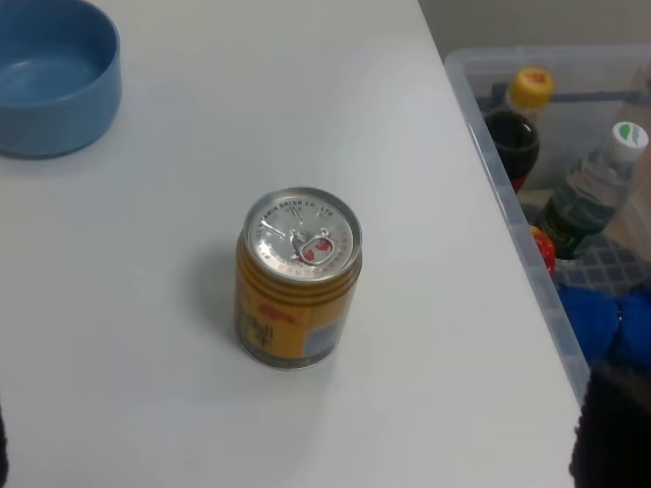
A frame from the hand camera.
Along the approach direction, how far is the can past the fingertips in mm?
224

